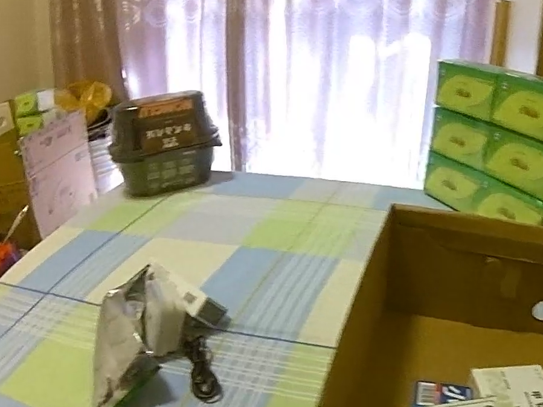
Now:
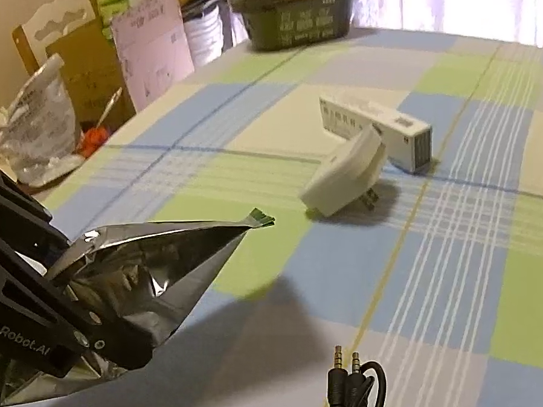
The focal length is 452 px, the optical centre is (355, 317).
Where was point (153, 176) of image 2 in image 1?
[30, 319]
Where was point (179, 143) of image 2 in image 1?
[53, 289]
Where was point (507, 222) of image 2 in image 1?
[278, 371]
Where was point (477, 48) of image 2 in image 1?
[316, 192]
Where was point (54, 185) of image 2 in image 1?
out of view
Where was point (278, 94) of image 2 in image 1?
[135, 246]
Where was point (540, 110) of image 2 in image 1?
[347, 258]
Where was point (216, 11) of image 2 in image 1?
hidden
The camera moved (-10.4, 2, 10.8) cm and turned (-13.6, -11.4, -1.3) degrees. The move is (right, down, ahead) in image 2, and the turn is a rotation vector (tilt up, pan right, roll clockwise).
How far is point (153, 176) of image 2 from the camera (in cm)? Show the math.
Match in image 1: (30, 319)
Lens distortion: too large to triangulate
Depth by eye ≈ 41.0 cm
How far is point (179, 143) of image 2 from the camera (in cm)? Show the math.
Match in image 1: (53, 289)
Lens distortion: too large to triangulate
Depth by eye ≈ 44.9 cm
